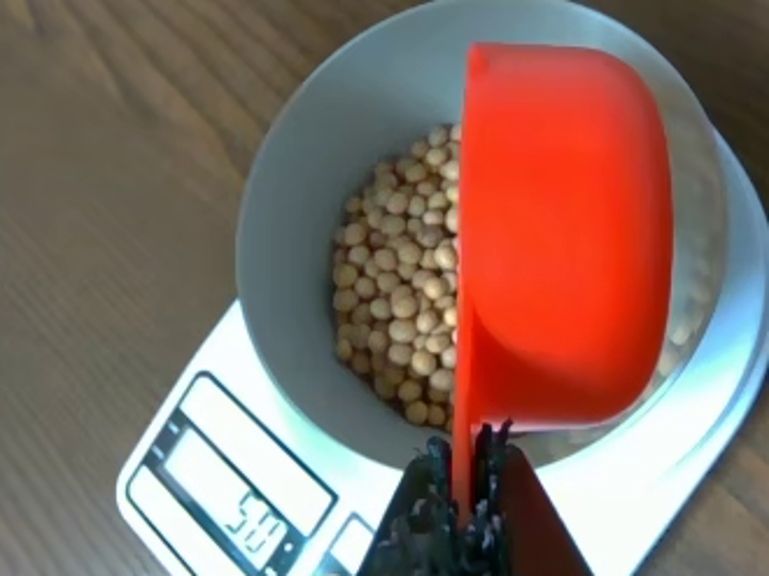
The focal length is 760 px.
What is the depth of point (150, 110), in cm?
32.6
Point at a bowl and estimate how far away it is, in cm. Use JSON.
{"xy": [383, 92], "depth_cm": 21.3}
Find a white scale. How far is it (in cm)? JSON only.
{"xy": [252, 502], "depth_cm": 24.5}
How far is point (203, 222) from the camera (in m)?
0.30
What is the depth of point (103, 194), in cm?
32.2
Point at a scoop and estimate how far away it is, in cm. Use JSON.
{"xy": [562, 201], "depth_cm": 9.8}
